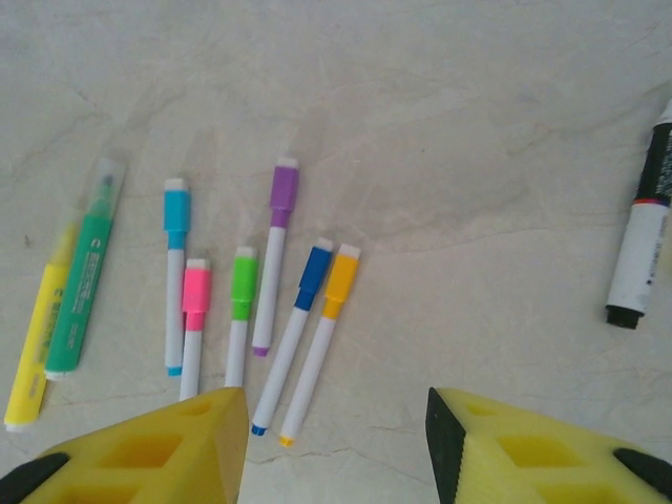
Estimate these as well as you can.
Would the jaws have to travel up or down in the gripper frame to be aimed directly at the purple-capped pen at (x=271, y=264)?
Down
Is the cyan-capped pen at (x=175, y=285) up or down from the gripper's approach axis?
Down
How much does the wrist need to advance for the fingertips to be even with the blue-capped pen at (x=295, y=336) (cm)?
About 11.5 cm
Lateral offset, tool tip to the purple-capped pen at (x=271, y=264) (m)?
Left 0.036 m
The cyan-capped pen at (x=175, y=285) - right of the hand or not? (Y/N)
N
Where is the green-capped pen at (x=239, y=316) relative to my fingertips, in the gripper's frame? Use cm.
Left 5.3 cm, down 6.1 cm, forward 12.3 cm
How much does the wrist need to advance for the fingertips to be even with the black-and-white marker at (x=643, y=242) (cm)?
About 12.0 cm
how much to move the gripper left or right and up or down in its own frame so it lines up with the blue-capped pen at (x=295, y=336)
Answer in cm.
Left 2.1 cm, down 6.8 cm
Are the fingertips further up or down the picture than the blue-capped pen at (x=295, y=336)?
Down
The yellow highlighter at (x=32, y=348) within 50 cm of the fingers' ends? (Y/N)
Y
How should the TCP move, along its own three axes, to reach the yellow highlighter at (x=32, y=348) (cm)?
Left 17.7 cm, down 8.2 cm, forward 12.1 cm
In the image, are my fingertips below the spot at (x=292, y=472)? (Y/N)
N
